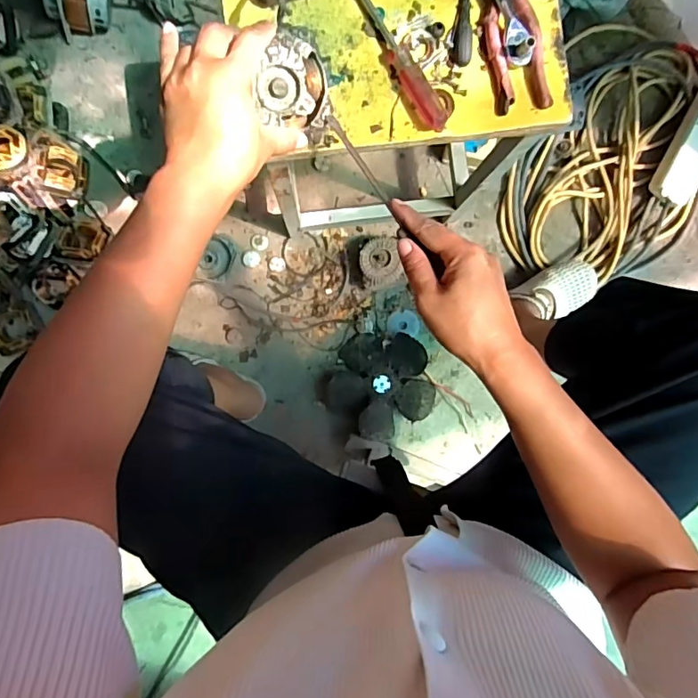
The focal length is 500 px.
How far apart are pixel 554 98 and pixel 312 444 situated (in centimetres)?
65.9

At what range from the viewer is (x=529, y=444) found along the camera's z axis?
1.233ft

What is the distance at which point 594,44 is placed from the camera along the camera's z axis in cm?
93.3

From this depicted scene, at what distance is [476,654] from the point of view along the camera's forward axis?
0.26 meters

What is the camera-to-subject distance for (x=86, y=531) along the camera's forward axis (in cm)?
27.0

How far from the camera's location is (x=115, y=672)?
0.24 meters

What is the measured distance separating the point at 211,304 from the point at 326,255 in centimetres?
22.7

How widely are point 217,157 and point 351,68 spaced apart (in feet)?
0.73

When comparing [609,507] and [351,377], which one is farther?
[351,377]

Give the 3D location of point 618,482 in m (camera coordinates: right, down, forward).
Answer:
(0.195, 0.096, 0.361)

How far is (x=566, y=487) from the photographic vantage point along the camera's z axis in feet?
1.21

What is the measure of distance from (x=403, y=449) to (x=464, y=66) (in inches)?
24.79

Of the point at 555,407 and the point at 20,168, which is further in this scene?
the point at 20,168

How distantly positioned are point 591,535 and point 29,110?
39.95 inches

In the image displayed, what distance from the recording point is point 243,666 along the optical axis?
0.840 ft

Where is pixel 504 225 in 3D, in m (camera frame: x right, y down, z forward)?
(0.291, -0.232, 0.926)

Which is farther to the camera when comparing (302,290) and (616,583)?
(302,290)

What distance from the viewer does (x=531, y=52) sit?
0.48 metres

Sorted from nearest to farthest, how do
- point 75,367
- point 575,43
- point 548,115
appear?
point 75,367
point 548,115
point 575,43

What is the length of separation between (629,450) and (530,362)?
0.656 feet

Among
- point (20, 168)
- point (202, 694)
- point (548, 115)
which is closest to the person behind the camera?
point (202, 694)

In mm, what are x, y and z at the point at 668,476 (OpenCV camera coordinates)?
(308, 123, 482)

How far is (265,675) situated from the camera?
9.78 inches
